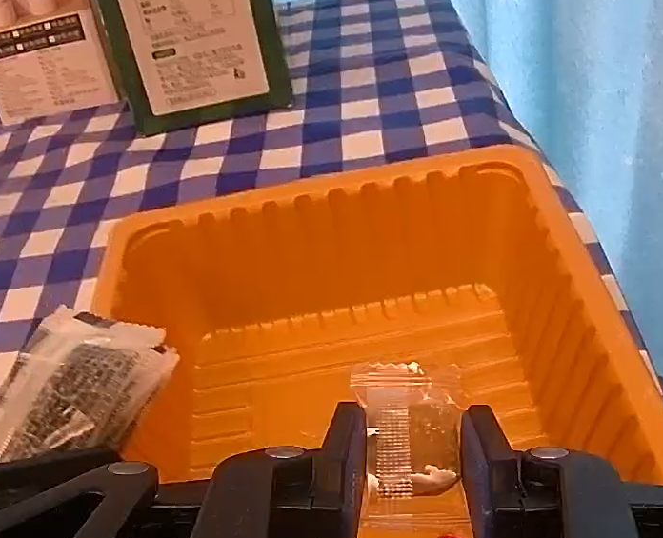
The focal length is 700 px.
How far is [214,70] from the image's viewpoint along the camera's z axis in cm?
51.9

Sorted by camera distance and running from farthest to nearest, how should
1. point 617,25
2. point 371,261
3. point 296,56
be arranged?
point 617,25 → point 296,56 → point 371,261

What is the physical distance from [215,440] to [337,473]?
0.773ft

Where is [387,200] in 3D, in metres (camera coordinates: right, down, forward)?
(0.027, -0.033, 0.346)

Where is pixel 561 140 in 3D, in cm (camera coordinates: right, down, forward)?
(29.4, -16.6, 87.6)

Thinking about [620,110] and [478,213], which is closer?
[478,213]

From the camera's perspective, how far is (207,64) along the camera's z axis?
1.688 feet

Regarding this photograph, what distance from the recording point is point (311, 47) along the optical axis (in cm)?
62.4

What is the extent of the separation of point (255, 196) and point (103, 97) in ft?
1.094

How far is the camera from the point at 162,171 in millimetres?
497

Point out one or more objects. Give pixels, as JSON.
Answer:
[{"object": "small clear candy packet", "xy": [411, 431]}]

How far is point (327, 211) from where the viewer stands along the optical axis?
0.348 metres

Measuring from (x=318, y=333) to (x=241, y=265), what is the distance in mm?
52

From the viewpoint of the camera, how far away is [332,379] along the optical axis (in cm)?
33.8

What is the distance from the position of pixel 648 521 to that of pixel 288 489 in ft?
0.160

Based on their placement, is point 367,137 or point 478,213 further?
point 367,137

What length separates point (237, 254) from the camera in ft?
1.170

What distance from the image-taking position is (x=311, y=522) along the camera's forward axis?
9.1cm
